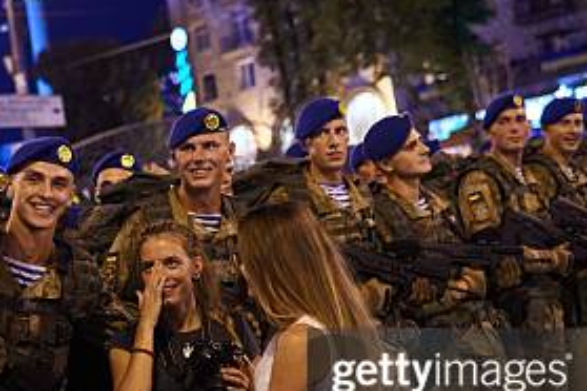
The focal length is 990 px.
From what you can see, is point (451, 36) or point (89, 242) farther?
point (451, 36)

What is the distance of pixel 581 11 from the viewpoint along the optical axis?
34564 millimetres

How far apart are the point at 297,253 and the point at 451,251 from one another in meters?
2.29

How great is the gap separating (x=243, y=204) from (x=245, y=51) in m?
39.7

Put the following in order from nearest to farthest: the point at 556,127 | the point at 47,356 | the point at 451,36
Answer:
the point at 47,356
the point at 556,127
the point at 451,36

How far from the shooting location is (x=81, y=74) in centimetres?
4431

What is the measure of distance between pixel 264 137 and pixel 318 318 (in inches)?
1406

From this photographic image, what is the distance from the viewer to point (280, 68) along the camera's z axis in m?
22.6

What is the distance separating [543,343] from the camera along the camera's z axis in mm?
5509

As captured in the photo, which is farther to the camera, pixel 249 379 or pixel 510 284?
pixel 510 284

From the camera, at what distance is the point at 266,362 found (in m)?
2.87

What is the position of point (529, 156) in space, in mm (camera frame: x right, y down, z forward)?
(1459, -237, 6377)

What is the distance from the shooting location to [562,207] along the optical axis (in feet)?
19.5

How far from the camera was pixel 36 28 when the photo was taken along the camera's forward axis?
131 feet

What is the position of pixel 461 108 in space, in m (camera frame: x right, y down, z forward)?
(3.47, -1.80, 21.20)

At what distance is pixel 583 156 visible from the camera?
22.6 feet

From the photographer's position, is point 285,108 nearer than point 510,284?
No

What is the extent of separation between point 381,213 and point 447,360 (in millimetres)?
816

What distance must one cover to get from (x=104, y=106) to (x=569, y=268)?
40311 millimetres

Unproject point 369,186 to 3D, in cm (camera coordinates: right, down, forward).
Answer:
(43, -5, 579)

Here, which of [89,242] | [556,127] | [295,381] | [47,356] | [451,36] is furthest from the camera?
[451,36]

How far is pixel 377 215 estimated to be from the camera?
5.12 metres

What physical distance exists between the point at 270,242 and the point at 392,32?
725 inches
